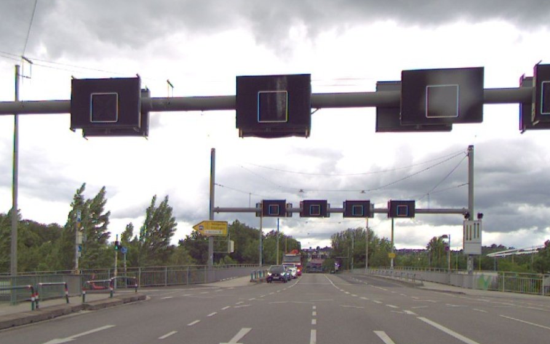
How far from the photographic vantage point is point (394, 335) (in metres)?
13.2

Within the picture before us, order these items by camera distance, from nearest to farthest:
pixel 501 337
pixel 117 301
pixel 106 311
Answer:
pixel 501 337 < pixel 106 311 < pixel 117 301

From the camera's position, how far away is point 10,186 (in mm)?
30617

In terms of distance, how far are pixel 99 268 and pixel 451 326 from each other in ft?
104

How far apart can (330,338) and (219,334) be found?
2.46 m

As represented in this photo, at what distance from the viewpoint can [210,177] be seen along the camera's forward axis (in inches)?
1889

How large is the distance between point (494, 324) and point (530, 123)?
5.34 m

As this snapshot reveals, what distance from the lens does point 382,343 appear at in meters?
11.8

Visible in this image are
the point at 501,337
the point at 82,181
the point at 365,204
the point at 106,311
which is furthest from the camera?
the point at 82,181

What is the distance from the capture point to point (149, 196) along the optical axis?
138ft

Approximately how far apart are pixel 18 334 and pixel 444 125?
11.1 meters

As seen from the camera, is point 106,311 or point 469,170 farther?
point 469,170

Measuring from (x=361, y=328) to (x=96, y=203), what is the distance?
3171 cm

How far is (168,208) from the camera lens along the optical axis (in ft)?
139

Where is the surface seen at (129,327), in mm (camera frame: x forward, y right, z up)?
(14199, -3559, -3615)

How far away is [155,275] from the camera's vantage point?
41.4 meters

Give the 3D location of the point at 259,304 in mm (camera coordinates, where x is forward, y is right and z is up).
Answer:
(22101, -576, -4711)

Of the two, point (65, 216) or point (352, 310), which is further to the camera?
point (65, 216)

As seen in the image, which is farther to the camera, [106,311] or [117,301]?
[117,301]

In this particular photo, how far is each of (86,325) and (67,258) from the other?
1350 inches

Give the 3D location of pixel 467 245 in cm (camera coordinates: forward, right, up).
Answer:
(4610, 1402, -533)

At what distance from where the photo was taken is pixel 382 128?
616 inches

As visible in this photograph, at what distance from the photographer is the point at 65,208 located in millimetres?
48521
